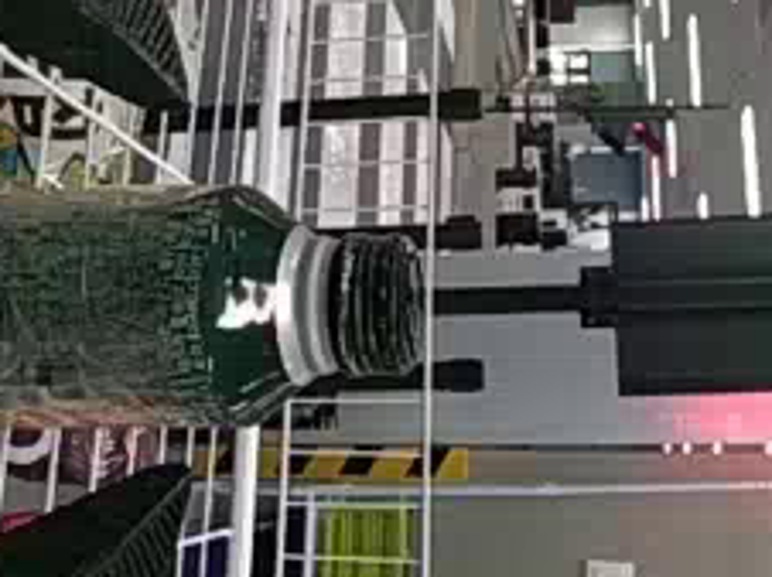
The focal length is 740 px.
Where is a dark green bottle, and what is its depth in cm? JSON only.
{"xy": [107, 308], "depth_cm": 17.1}
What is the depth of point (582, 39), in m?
9.577
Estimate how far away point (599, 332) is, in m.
2.047
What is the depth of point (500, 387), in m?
2.052
